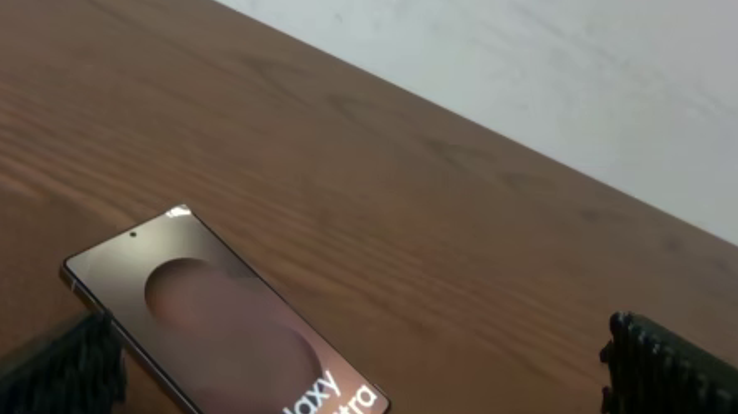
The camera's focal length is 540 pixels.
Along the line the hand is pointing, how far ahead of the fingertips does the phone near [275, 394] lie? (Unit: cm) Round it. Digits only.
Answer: 10
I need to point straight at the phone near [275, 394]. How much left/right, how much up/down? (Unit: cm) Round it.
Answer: left by 5, then down by 14
